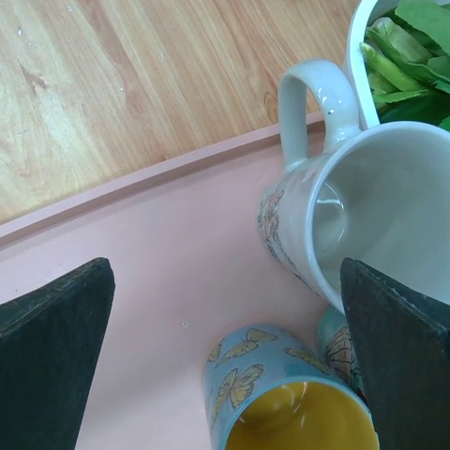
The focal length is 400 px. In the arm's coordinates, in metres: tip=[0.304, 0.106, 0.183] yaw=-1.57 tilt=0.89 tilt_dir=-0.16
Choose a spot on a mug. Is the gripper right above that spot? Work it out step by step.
Mug: pixel (387, 202)
Spot straight below the gripper: (184, 247)
Offset right in the picture ≈ 0.123 m
Offset up in the picture ≈ 0.031 m
Picture right, in the arm's axes = (cos(yaw), sin(yaw)) = (cos(-1.57), sin(-1.57)) = (0.001, -1.000)
Picture up, in the arm's axes = (-sin(yaw), cos(yaw)) = (1.000, 0.001)
Move = offset right · picture right + offset up · picture up = 0.123 · (0.001, -1.000) + 0.031 · (1.000, 0.001) = (0.031, -0.123) m
New position = tip + move = (0.304, 0.106) + (0.031, -0.123) = (0.335, -0.017) m
Length of the move = √(0.031² + (-0.123)²) = 0.127 m
Lined up (within 0.02 m)? 0.127 ≥ 0.02, so no
